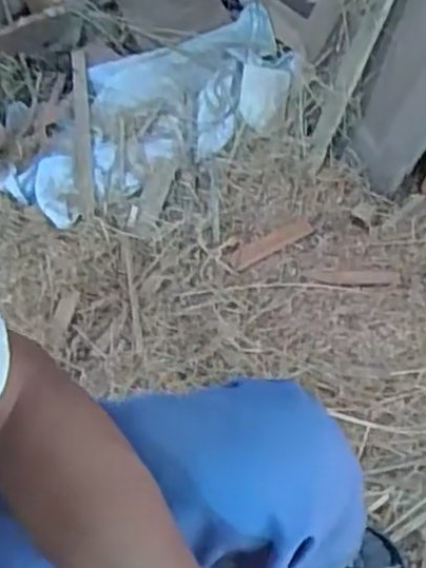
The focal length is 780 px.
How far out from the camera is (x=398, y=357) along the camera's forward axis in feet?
3.637

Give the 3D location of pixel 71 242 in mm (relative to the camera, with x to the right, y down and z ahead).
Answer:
(-211, -61, 1189)

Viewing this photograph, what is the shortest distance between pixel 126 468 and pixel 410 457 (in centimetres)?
68.3

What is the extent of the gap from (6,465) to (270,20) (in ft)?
4.207

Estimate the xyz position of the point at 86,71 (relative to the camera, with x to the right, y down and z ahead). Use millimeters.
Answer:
(-221, -375, 1414)

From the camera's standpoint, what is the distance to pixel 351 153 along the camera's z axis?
4.290ft

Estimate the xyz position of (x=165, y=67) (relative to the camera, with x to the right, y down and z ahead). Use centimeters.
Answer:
(-8.7, -40.0, 147.4)

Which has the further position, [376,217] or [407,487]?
[376,217]

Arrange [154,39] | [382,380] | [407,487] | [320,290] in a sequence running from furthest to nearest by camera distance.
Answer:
1. [154,39]
2. [320,290]
3. [382,380]
4. [407,487]

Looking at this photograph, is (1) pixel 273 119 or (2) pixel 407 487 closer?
(2) pixel 407 487

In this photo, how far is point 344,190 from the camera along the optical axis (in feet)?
4.239

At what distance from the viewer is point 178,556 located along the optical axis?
0.379m

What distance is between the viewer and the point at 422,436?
1.017m

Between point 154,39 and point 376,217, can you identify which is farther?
point 154,39

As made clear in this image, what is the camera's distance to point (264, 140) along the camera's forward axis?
1333mm

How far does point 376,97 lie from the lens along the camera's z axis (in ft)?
4.285

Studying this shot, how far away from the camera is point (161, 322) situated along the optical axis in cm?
115.6

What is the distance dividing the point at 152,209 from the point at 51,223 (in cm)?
16.1

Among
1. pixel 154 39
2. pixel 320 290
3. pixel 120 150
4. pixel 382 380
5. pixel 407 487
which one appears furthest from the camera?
pixel 154 39

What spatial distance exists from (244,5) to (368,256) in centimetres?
62.7

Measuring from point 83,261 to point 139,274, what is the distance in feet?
0.278

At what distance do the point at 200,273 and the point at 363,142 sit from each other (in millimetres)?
390

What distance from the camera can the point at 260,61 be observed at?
1.416 meters
